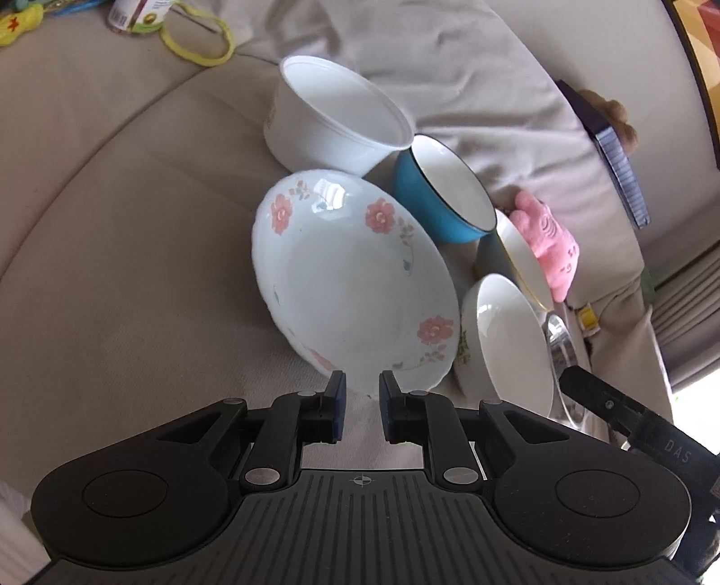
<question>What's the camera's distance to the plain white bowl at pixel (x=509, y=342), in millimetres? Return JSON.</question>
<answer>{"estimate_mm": 359}</answer>
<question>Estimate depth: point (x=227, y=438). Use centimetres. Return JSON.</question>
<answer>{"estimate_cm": 7.4}</answer>
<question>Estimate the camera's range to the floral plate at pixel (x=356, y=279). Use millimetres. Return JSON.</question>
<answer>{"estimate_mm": 276}</answer>
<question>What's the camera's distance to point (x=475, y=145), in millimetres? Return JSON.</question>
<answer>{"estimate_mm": 528}</answer>
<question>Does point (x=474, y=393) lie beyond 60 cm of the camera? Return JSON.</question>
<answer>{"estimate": false}</answer>
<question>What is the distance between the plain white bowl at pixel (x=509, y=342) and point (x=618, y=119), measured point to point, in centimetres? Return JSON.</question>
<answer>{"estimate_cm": 58.1}</answer>
